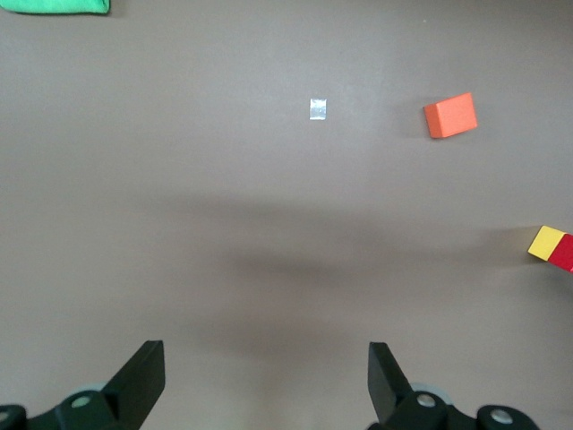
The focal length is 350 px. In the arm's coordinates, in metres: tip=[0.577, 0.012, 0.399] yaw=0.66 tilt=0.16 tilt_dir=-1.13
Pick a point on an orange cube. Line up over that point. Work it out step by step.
Orange cube: pixel (450, 116)
Where the gripper would land: (291, 196)
Offset right in the image ≈ 0.227 m
Offset up in the image ≈ 0.119 m
Image right, in the arm's axes = (cos(yaw), sin(yaw)) = (cos(0.66), sin(0.66)) = (0.790, 0.613)
Image up, in the arm's axes = (-sin(yaw), cos(yaw)) = (-0.613, 0.790)
Move = offset right * image right + offset up * image up = 0.227 * (0.790, 0.613) + 0.119 * (-0.613, 0.790) = (0.106, 0.233) m
New position = tip + move = (0.577, 0.012) + (0.106, 0.233) = (0.683, 0.245) m
Distance to move = sqrt(0.106^2 + 0.233^2) = 0.256 m
Lined up already (within 0.02 m)? 0.256 >= 0.02, so no
